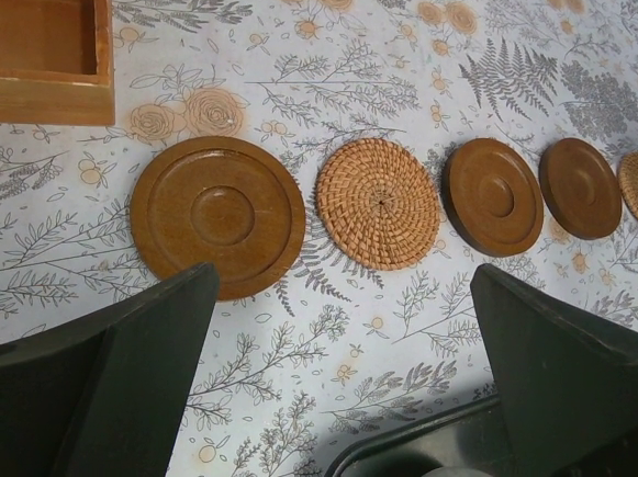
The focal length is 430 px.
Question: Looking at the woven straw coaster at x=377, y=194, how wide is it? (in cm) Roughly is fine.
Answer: 11

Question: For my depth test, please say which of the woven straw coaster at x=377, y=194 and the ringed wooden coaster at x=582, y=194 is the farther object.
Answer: ringed wooden coaster

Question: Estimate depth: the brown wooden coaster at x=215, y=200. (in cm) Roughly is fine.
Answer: 28

